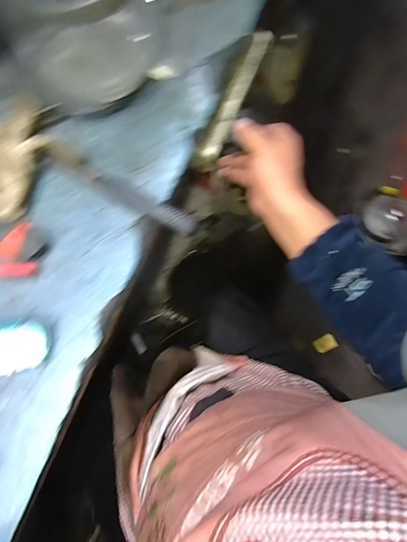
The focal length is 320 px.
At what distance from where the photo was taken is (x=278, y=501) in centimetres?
22.6

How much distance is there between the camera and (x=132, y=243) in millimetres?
366

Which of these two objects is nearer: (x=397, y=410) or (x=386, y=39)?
(x=397, y=410)

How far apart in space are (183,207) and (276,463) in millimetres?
574

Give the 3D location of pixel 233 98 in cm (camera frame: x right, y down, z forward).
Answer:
(4.2, -24.2, 45.8)

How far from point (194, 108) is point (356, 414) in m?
0.377

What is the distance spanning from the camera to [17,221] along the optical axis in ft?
1.191

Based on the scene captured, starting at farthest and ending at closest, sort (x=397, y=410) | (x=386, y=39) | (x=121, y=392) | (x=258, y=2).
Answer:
(x=386, y=39), (x=121, y=392), (x=258, y=2), (x=397, y=410)

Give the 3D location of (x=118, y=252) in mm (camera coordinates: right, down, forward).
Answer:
(-96, -20, 362)

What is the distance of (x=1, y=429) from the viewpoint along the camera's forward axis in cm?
32.1

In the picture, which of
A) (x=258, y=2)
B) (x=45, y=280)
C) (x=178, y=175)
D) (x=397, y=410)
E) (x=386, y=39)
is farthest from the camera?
(x=386, y=39)

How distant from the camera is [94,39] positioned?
400 millimetres

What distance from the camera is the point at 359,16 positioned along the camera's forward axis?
1395mm

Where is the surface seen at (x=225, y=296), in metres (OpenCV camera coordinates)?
(0.043, 0.050, 0.620)

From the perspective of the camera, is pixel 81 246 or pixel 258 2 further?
pixel 258 2

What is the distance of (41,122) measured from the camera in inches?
14.90

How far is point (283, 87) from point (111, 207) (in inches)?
45.65

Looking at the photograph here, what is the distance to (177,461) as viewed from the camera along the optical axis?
37.0 centimetres

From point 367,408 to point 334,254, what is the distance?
0.177 metres

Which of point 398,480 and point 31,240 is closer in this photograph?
point 398,480

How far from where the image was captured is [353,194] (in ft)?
4.126

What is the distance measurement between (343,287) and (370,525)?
0.257m

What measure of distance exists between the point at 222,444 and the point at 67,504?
15.80 inches
